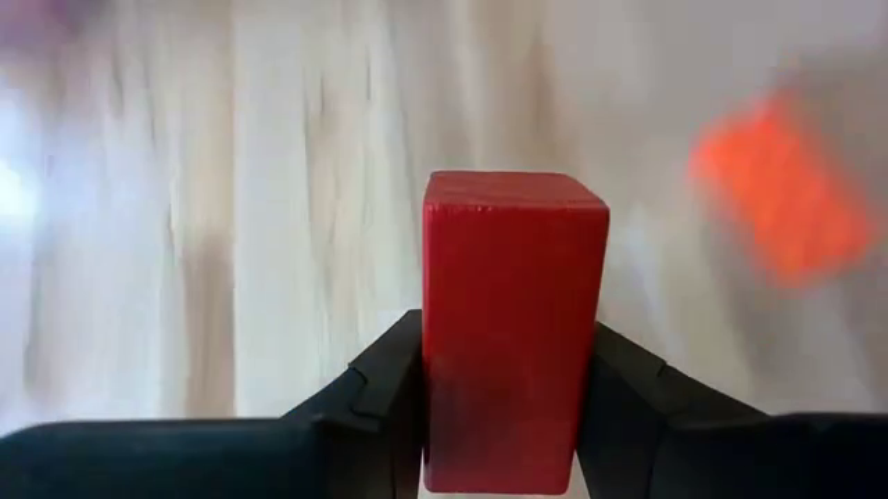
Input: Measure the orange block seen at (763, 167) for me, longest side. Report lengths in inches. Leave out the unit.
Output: 2.9
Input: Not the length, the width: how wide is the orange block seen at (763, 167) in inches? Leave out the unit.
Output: 1.7
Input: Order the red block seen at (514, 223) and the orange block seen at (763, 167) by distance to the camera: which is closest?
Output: red block
